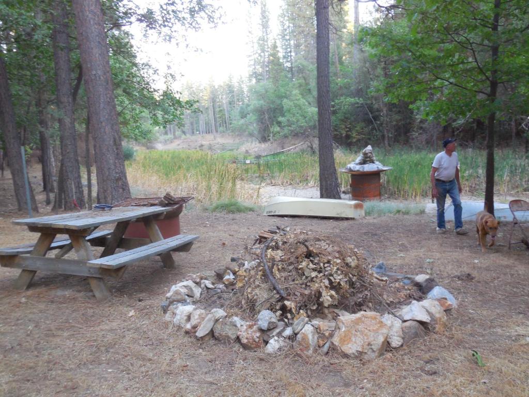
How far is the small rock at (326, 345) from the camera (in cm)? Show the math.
Edge pixels: (330, 338), (322, 355)
True size ≈ 12.5 cm
Size in pixels = √((330 - 322)² + (355 - 338)²) = 19 px
Focal length ≈ 400 px
Distance = focal length × true size / size in pixels = 400 × 12.5 / 19 = 263.2 cm
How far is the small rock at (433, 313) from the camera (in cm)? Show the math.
Edge pixels: (429, 299), (441, 331)
True size ≈ 25.9 cm
Size in pixels = √((441 - 429)² + (331 - 299)²) = 34 px
Distance = focal length × true size / size in pixels = 400 × 25.9 / 34 = 304.7 cm
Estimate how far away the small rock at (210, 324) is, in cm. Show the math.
Edge pixels: (222, 309), (196, 337)
True size ≈ 28.3 cm
Size in pixels = √((222 - 196)² + (337 - 309)²) = 38 px
Distance = focal length × true size / size in pixels = 400 × 28.3 / 38 = 297.9 cm
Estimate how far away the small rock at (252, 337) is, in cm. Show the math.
Edge pixels: (250, 321), (250, 349)
True size ≈ 19.9 cm
Size in pixels = 349 - 321 = 28 px
Distance = focal length × true size / size in pixels = 400 × 19.9 / 28 = 284.3 cm
